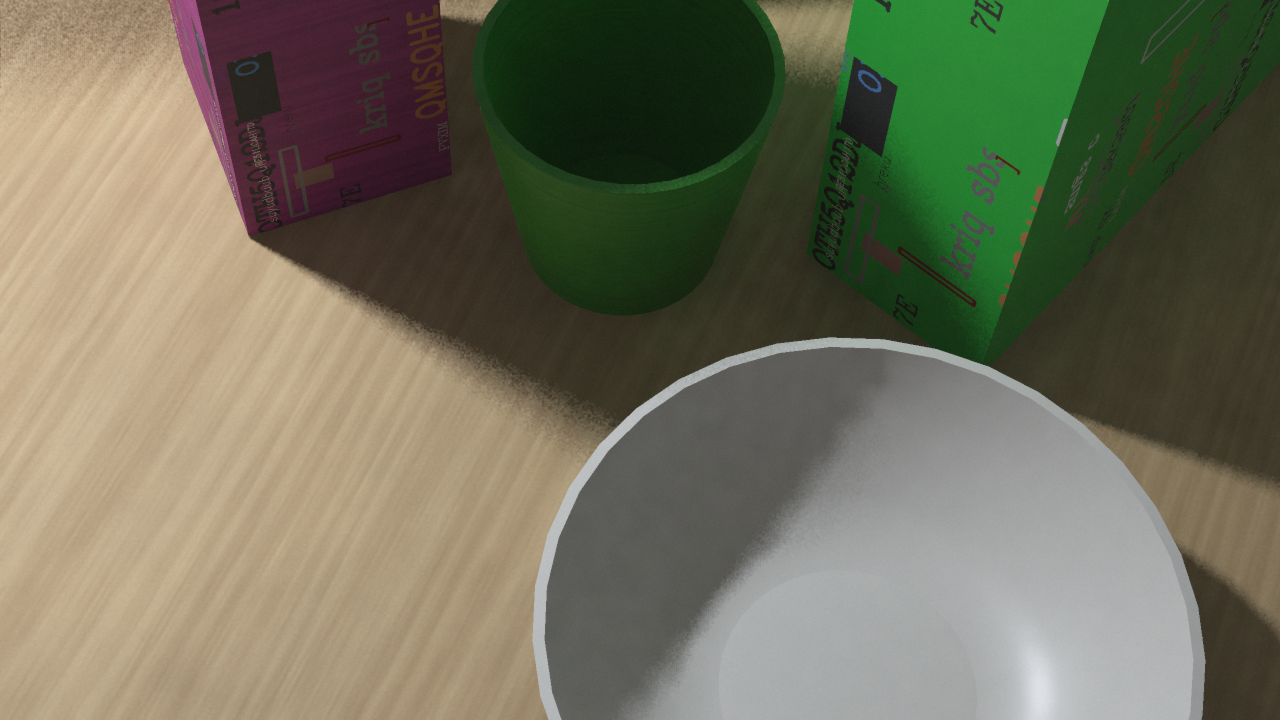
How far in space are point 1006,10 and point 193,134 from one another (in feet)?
0.902

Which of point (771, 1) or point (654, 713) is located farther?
point (771, 1)

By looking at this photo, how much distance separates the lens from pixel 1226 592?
57.2 cm

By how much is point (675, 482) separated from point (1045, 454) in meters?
0.100

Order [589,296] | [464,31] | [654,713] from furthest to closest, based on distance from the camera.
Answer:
[464,31] → [589,296] → [654,713]

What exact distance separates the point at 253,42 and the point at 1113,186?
9.66 inches

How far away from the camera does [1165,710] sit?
0.513 meters

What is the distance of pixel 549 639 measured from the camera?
1.674 ft

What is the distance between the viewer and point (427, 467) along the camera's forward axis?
58.4 cm

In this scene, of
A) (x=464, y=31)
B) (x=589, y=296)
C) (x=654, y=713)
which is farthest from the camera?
(x=464, y=31)

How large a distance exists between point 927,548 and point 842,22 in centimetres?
19.5

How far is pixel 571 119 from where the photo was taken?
2.038 ft

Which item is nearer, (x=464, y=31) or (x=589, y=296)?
(x=589, y=296)

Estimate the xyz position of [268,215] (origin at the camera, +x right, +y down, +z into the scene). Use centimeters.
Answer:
(-11.2, -4.4, 61.6)

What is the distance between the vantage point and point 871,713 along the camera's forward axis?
21.48 inches

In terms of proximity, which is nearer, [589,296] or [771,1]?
[589,296]

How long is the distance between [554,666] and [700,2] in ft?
0.650

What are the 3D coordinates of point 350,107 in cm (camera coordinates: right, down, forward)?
(-8.3, -7.3, 59.0)

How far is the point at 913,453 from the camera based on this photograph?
0.568 m

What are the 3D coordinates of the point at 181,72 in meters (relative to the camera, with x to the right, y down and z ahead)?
(-0.147, -0.092, 0.654)

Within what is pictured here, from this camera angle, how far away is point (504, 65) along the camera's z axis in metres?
0.579

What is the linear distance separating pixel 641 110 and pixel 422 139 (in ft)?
0.220

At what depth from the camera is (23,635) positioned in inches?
21.76
